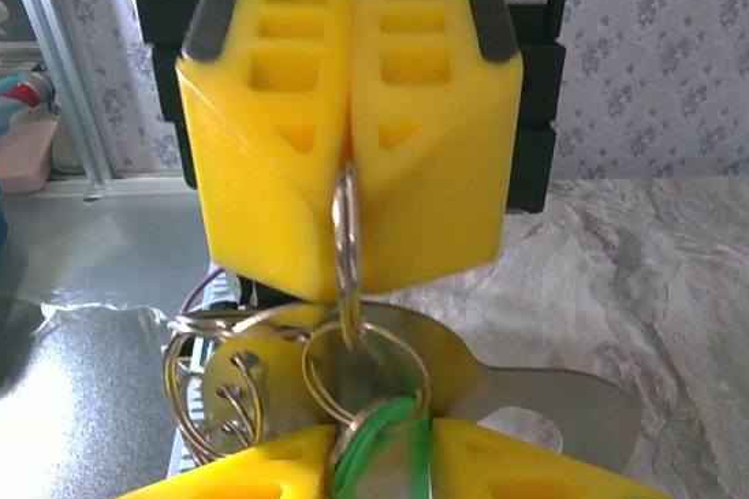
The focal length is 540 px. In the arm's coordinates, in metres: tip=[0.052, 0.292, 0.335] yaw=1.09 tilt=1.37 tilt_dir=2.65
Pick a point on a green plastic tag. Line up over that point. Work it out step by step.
Green plastic tag: pixel (380, 491)
Where the gripper would land: (386, 447)
Gap right in the image ≈ -0.002 m
Gap up in the image ≈ -0.010 m
Image right, in the arm's axes = (cos(yaw), sin(yaw)) = (cos(1.09), sin(1.09)) = (0.462, 0.887)
Image up, in the arm's axes = (-sin(yaw), cos(yaw)) = (-0.887, 0.462)
Move = gap right · image right + gap up · image up = -0.002 · (0.462, 0.887) + (-0.010) · (-0.887, 0.462) = (0.008, -0.006) m
New position = tip + move = (0.052, 0.292) + (0.008, -0.006) = (0.060, 0.286) m
Distance to move = √(0.008² + (-0.006)²) = 0.010 m
Lined up already (within 0.02 m)? 0.010 < 0.02, so yes
